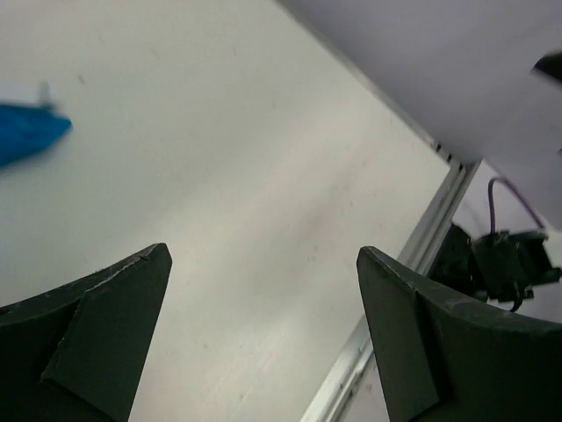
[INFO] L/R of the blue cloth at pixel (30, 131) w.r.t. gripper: Left.
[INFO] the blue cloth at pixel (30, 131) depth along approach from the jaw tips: 218 millimeters.
